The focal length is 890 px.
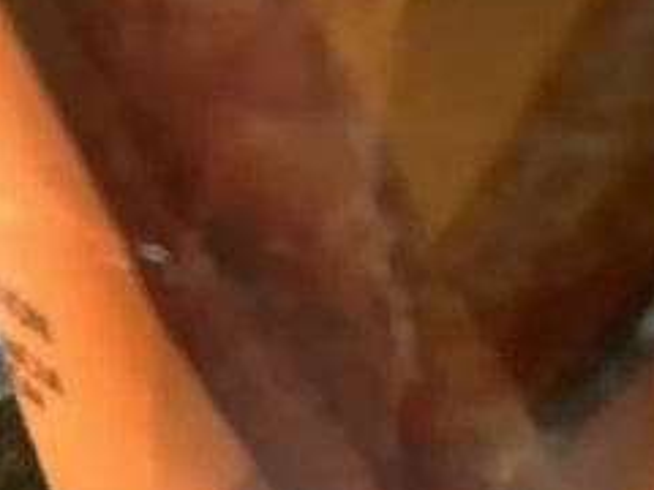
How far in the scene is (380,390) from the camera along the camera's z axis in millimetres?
65

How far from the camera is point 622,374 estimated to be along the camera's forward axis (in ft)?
0.24

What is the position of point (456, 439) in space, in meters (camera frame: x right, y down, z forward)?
(0.010, 0.015, 0.069)

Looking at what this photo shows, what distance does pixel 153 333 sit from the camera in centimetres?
6.3

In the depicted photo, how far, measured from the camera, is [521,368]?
67 mm

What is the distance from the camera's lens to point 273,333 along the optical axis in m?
0.06

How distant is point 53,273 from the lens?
0.06m

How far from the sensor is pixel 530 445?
2.83 inches

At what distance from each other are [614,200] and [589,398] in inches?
0.77

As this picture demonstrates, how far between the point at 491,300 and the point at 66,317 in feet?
0.10

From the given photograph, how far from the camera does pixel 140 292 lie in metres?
0.06

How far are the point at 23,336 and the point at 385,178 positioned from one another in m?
0.03

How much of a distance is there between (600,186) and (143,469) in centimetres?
4.2

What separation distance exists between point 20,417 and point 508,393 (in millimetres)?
45

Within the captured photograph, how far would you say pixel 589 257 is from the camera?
6.3 centimetres

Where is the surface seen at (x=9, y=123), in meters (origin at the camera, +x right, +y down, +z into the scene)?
(-0.020, -0.008, 0.055)

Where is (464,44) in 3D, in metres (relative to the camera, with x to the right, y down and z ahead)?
(0.008, -0.012, 0.052)
